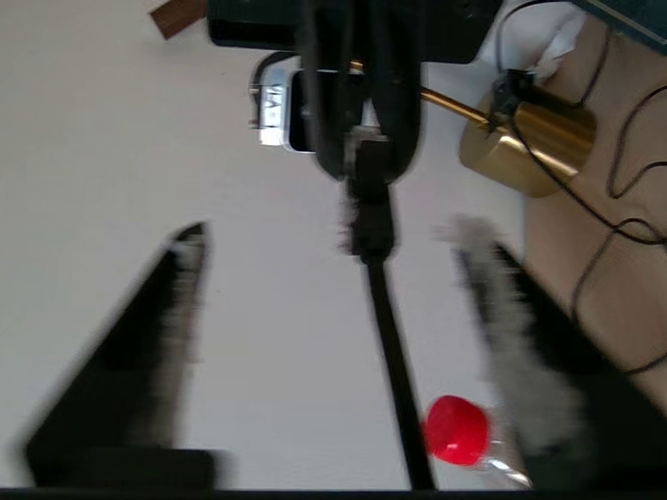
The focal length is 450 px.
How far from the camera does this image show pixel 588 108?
0.566 meters

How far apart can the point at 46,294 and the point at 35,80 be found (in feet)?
0.785

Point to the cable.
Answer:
[392, 332]

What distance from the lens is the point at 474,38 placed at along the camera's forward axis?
0.184 m

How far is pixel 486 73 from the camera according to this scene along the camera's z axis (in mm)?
744

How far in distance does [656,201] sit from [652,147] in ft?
0.211

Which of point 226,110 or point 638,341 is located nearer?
point 638,341

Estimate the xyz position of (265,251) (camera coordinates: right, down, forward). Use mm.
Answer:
(-69, 1, 444)

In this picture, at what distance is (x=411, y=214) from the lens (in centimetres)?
53.5

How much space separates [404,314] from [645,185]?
256mm

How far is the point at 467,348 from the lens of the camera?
0.479 m

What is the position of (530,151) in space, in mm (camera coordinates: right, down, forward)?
(222, -112, 531)

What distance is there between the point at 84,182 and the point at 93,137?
54 millimetres

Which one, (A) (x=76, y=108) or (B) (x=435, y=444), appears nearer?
(B) (x=435, y=444)

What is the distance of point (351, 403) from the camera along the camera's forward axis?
406 mm

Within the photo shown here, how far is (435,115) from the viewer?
63.4cm

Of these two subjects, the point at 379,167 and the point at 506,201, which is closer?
the point at 379,167

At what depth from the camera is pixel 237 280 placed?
0.420m
